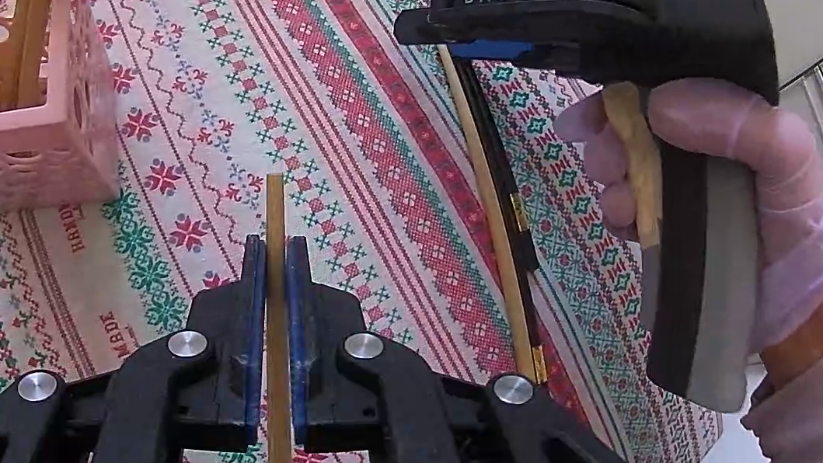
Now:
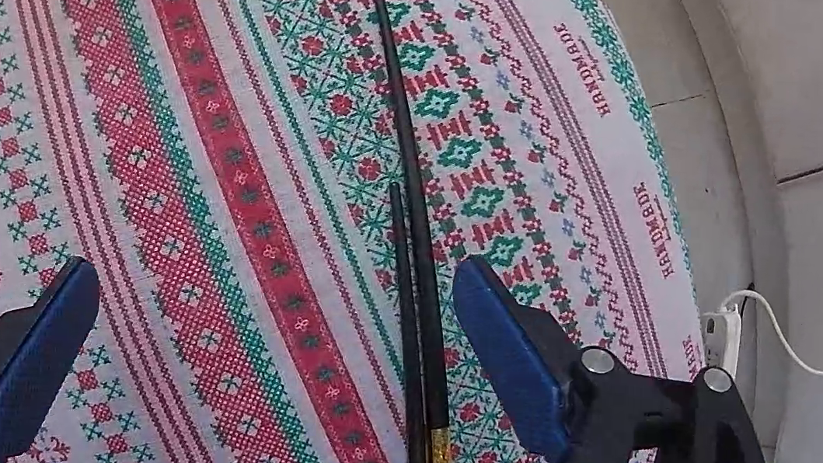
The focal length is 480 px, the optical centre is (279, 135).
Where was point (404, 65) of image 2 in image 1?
hidden
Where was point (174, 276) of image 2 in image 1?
[352, 112]
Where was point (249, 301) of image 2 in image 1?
[395, 123]
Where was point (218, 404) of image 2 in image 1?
[390, 185]
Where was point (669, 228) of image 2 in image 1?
hidden
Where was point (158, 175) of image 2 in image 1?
[332, 60]
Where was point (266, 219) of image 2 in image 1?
[395, 81]
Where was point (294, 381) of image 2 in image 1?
[429, 169]
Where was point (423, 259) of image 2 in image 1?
[479, 99]
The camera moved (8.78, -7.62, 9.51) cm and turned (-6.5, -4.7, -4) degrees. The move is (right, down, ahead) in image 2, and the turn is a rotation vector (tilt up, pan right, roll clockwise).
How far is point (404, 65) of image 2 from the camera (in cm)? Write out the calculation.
In image 1: hidden, so can't triangulate
Depth ≈ 15.7 cm
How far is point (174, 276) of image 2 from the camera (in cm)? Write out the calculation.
In image 1: (352, 112)
Lens distortion: small
Corrected for the turn = (352, 112) rotated by (6.5, 4.7, 4) degrees = (397, 63)
Shift in x = 397 - 174 = 223 px
Pixels from centre = 397 - 279 = 118 px
Depth = (focal length · move right - pixels from centre · move ahead) / shift = (480 · 8.78 - 118 · 9.51) / 223 = (4214.4 - 1122.18) / 223 = 3092.22 / 223 = 13.9 cm
